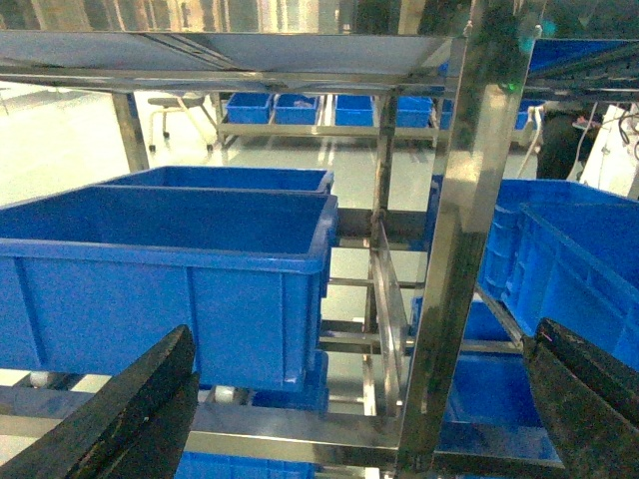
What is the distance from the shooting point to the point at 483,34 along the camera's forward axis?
0.218m

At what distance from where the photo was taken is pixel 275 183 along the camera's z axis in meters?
1.024

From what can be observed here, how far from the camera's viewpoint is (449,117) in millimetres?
249

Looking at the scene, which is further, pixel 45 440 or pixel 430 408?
pixel 430 408

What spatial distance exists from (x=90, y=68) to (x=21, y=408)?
417 millimetres

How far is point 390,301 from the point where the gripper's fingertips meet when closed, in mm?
625

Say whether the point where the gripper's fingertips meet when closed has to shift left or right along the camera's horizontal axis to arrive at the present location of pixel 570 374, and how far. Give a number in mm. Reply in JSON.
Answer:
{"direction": "right", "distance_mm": 44}

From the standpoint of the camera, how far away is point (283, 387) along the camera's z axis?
455 mm

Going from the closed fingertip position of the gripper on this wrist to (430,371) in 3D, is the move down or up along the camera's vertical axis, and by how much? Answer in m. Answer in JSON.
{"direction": "down", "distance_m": 0.084}

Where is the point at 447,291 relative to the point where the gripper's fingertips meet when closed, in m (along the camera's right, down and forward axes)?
(0.081, 0.010, 0.207)

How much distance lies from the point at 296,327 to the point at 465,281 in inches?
7.86

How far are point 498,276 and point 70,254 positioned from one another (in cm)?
62.7

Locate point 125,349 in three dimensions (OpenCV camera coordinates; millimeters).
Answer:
(-235, 115, 461)

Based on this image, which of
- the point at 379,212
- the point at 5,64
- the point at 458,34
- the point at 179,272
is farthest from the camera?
the point at 379,212

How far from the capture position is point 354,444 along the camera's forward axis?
41.2 centimetres

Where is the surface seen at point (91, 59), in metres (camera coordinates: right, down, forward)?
(-0.259, -0.208, 0.434)

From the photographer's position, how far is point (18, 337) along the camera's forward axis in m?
0.466

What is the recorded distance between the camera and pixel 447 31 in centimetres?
22.0

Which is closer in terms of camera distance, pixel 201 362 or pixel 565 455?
pixel 565 455

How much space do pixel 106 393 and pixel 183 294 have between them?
1.206 ft

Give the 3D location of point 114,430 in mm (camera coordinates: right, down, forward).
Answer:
(-36, 30, 67)

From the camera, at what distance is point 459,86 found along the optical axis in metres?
0.233

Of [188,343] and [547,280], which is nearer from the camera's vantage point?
[188,343]

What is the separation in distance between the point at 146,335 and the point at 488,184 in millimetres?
388

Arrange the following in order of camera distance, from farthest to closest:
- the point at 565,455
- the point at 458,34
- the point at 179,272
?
the point at 179,272 → the point at 458,34 → the point at 565,455

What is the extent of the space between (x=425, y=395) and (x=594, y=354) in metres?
0.305

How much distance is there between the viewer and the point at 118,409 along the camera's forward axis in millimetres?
69
